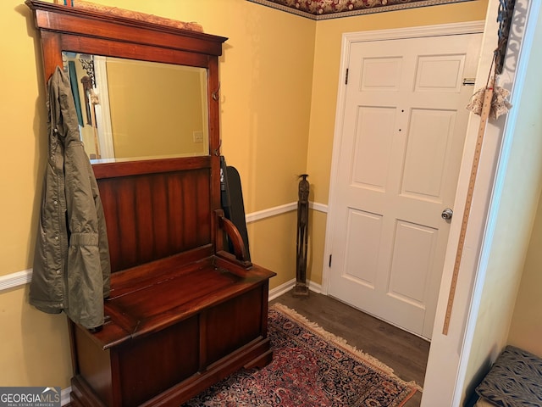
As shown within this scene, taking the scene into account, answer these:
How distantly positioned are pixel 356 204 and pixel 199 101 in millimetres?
1437

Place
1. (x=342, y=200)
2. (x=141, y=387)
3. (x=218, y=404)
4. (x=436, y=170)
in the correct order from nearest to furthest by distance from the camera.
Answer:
(x=141, y=387)
(x=218, y=404)
(x=436, y=170)
(x=342, y=200)

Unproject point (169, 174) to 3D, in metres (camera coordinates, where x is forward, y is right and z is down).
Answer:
(1.97, -0.55, -0.16)

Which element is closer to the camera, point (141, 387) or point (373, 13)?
point (141, 387)

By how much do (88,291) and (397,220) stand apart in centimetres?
202

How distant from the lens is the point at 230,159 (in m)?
2.45

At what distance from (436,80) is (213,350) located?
6.88ft

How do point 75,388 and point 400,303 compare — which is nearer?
point 75,388

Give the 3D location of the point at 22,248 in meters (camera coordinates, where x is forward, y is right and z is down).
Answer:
(1.64, -1.12, 0.20)

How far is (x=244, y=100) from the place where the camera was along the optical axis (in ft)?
8.00

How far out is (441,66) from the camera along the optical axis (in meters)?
2.27

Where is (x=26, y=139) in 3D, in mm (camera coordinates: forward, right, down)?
(1567, -1051, -275)

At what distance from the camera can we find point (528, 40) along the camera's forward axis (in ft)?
3.88

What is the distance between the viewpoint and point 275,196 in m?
2.86

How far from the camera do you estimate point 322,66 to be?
2.83m

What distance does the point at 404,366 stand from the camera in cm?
230

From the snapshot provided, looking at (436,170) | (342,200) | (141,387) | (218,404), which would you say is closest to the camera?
(141,387)

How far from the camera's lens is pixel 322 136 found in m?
2.94

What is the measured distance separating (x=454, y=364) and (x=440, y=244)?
43.7 inches

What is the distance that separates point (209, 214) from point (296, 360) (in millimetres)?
1073

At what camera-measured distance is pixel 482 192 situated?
129cm

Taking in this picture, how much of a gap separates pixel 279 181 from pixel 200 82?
1.08 metres

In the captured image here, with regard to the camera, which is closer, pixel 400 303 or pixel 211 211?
pixel 211 211
